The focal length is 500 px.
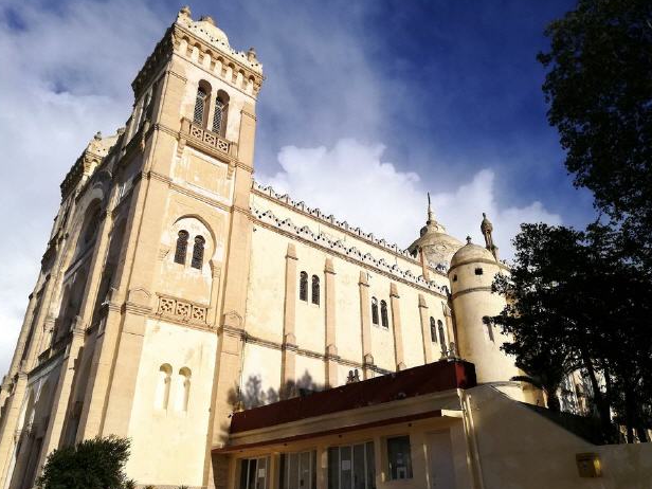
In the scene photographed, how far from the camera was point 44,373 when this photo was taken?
23734 mm

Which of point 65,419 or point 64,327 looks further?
point 64,327

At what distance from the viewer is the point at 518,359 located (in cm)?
1923

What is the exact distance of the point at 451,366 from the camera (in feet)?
44.7

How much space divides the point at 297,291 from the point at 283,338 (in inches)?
110

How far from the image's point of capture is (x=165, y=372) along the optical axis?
1871 centimetres

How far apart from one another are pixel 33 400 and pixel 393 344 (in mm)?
18391

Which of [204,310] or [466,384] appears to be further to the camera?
[204,310]

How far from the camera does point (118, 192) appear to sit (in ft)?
80.5

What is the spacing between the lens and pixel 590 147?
45.3 ft

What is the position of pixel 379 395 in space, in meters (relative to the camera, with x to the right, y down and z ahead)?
(1.59, 4.48, 14.86)

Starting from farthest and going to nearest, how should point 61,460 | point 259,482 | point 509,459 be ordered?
1. point 259,482
2. point 61,460
3. point 509,459

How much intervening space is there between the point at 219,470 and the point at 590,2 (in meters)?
19.0

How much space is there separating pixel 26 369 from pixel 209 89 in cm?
1720

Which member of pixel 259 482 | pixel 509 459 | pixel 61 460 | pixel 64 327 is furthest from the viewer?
pixel 64 327

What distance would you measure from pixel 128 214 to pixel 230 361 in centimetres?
775

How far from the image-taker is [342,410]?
15554 mm

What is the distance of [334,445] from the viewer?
15.5 meters

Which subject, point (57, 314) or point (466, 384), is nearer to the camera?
point (466, 384)

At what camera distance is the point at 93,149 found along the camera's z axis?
110 ft

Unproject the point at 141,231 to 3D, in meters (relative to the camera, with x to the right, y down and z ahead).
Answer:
(-7.38, -0.53, 20.10)

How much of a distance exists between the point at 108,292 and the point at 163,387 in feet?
13.9

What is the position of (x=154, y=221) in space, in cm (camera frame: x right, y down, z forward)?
(-705, -93, 2063)
